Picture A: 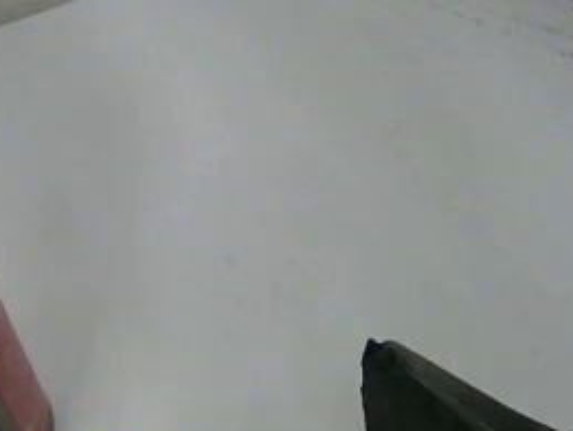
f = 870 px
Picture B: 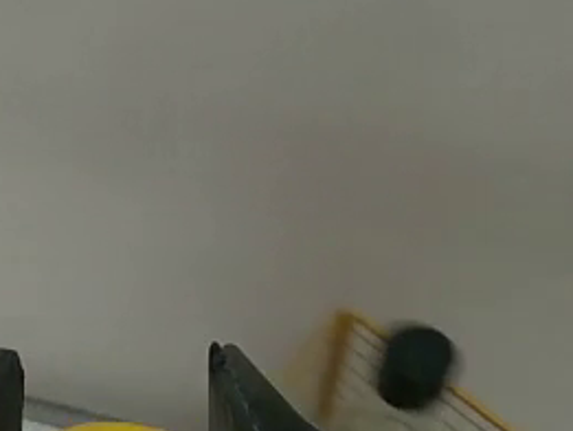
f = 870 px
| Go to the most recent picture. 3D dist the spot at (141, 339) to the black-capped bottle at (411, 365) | 31 cm |
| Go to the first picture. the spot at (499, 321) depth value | 48 cm |
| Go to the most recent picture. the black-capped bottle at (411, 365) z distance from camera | 35 cm |
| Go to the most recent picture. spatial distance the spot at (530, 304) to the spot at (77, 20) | 31 cm |
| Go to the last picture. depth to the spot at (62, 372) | 65 cm |
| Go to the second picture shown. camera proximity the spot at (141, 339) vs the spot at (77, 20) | the spot at (77, 20) |
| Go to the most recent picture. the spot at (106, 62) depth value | 47 cm |
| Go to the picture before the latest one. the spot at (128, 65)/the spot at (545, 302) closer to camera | the spot at (545, 302) |
